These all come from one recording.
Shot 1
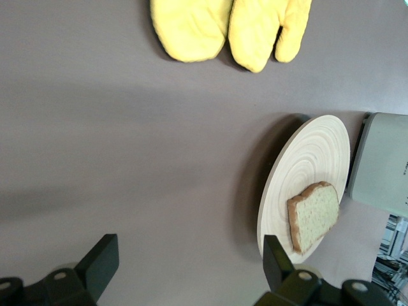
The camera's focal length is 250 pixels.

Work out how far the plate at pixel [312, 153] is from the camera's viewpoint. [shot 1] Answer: 0.458 m.
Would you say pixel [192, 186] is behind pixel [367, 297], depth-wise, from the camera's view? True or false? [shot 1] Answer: True.
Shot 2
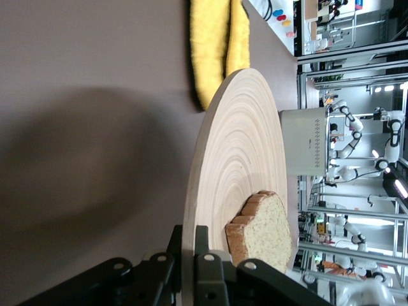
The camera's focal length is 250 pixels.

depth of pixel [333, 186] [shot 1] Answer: 0.509 m.
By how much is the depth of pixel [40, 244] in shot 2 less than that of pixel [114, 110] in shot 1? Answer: 0.059 m.
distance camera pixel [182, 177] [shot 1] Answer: 0.304 m.
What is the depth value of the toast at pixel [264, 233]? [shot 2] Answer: 0.282 m.
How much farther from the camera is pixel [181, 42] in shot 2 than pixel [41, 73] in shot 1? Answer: 0.150 m.
